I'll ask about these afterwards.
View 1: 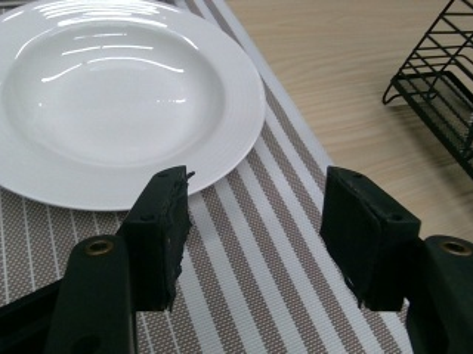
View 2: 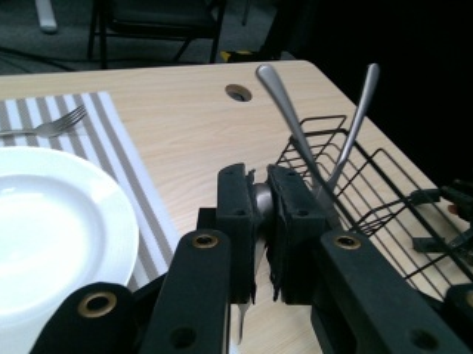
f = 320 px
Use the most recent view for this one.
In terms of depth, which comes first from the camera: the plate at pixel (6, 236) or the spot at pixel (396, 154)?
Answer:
The plate at pixel (6, 236).
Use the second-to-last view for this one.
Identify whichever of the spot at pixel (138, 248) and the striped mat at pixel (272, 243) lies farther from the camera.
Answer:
The striped mat at pixel (272, 243).
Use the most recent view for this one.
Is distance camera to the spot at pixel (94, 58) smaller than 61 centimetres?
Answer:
Nope.
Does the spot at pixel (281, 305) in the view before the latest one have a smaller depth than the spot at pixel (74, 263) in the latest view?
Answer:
Yep.
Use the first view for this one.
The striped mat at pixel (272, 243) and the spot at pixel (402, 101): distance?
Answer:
22.9 centimetres.
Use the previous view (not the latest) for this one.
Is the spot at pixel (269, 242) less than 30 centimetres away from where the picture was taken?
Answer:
Yep.
